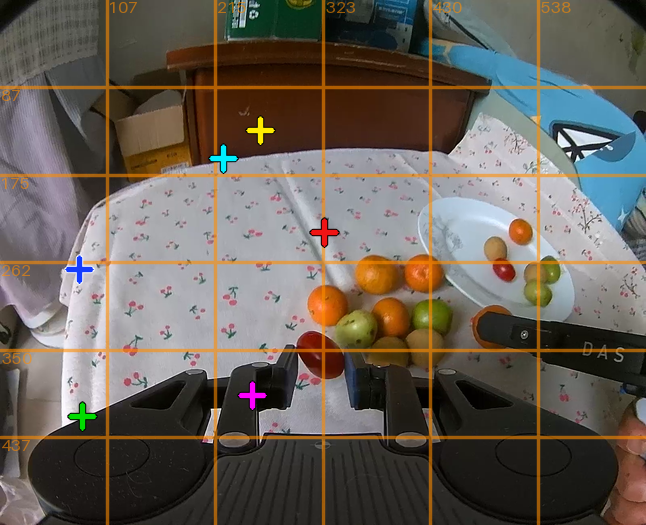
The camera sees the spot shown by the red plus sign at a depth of 12 inches.
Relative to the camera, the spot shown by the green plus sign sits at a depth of 6 inches.
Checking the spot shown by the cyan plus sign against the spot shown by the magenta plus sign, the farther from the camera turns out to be the spot shown by the cyan plus sign.
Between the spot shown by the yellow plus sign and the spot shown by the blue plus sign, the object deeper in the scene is the spot shown by the yellow plus sign.
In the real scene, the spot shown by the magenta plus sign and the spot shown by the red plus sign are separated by 9 inches, point to point.
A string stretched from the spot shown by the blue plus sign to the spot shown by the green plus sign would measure 6 inches.
